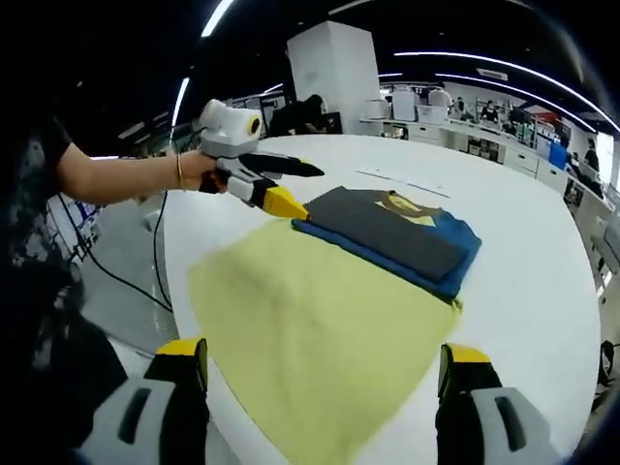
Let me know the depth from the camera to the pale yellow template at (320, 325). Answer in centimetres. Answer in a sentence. The camera is 21.3 cm from the pale yellow template at (320, 325).
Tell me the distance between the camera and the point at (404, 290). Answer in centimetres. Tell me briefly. Close to 23.2 cm.
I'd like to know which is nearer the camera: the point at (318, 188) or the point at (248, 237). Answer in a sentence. It's the point at (248, 237).
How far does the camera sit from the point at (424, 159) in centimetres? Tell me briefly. Looks like 63.8 cm.
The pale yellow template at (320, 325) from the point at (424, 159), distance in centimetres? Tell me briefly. roughly 71.3 cm
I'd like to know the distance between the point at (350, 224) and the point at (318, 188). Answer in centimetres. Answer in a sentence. That's roughly 20.9 cm.
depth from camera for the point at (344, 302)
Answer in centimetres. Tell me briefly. Somewhere near 23.3 cm.
